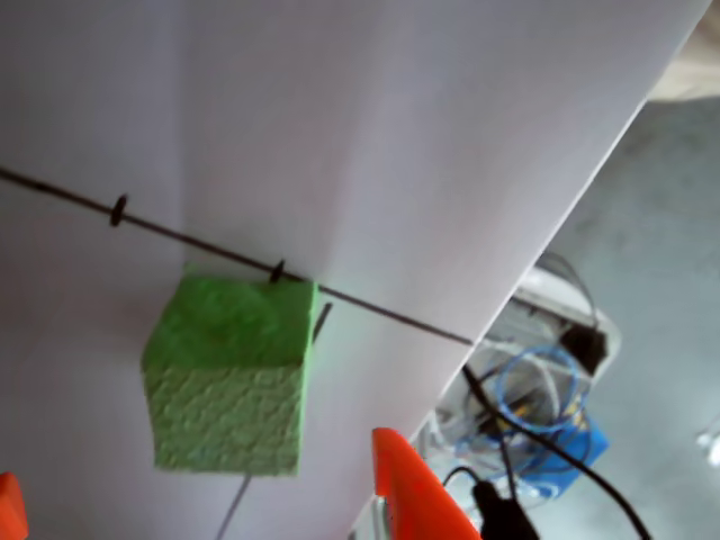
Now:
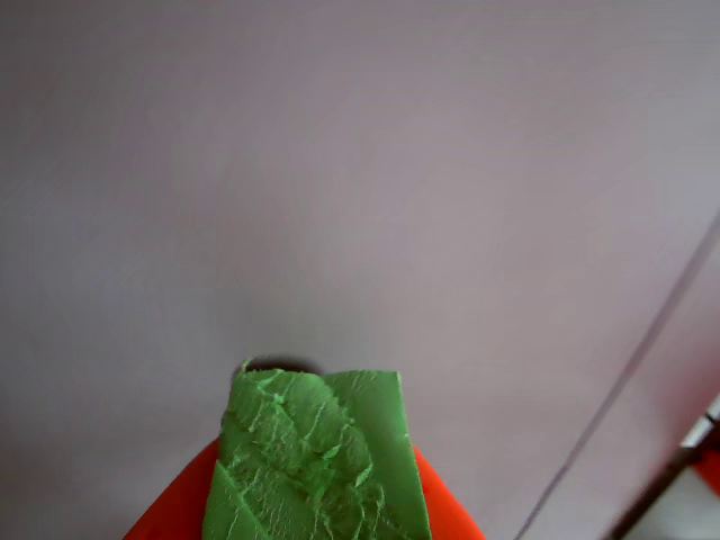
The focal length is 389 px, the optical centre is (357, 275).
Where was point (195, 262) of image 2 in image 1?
out of view
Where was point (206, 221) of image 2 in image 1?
out of view
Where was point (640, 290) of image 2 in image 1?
out of view
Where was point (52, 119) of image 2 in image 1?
out of view
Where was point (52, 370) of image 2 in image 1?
out of view
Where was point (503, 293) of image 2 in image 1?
out of view
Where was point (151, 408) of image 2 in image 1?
out of view
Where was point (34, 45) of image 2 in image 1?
out of view
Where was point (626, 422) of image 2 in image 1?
out of view
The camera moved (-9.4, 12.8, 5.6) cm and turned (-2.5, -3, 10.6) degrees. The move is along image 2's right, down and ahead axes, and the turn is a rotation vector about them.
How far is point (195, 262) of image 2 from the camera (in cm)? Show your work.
Same point in image 1: out of view, so can't triangulate
Depth by eye ≈ 10.2 cm
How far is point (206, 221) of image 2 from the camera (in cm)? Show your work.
Same point in image 1: out of view, so can't triangulate
Depth by eye ≈ 9.8 cm
